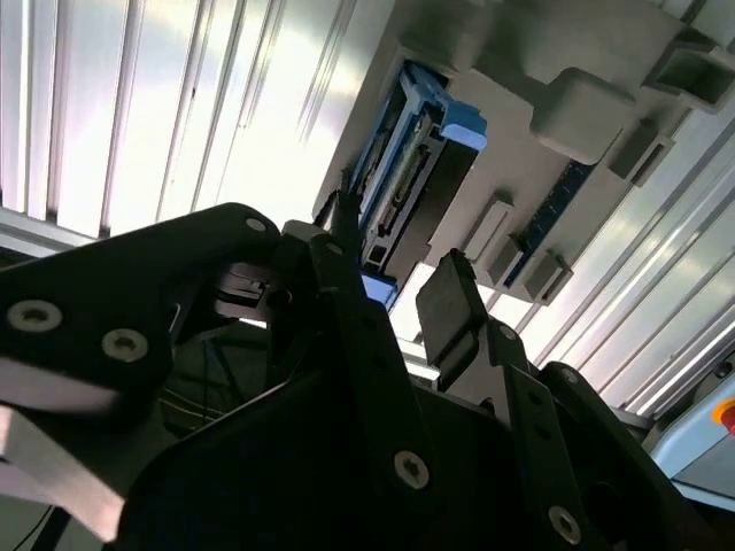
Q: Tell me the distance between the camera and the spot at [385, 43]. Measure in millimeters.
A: 286mm
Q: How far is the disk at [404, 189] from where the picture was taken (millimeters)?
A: 180mm
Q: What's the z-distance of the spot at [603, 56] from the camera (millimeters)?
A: 288mm
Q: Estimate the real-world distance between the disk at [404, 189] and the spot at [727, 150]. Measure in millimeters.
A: 297mm
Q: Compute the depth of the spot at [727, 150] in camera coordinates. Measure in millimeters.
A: 330mm
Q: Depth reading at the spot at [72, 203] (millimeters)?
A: 348mm
